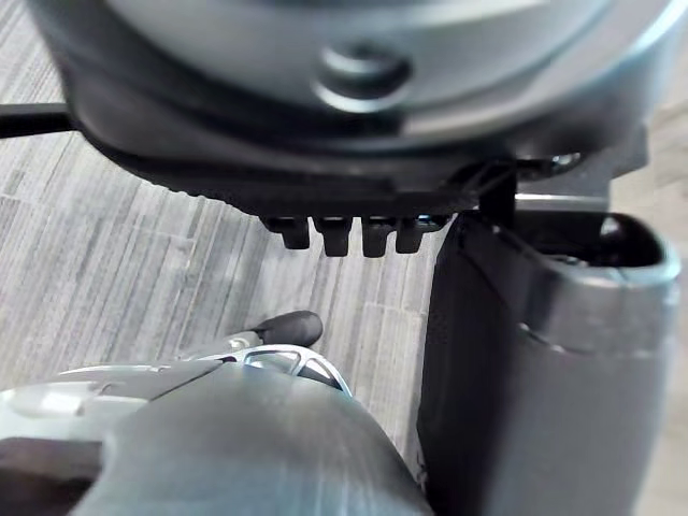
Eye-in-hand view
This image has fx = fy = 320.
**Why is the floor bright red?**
The floor isn't red; it is grey with a streaked pattern.

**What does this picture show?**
It shows a close-up of dark grey and black mechanical parts, with a silvery rounded part below them, above a grey streaked floor.

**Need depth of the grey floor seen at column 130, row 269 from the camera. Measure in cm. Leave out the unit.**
51.5

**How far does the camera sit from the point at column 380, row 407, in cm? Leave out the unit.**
56.7

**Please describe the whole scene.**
Blurry dark grey and black equipment fills the top and right side of the view, with a row of short black teeth hanging from the upper part. At the bottom left is a smooth silvery-grey rounded part, with a small black rounded tip sticking out beyond it. Behind everything is a grey floor with a streaky, plank-like pattern.

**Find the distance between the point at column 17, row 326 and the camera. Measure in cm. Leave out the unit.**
47.4

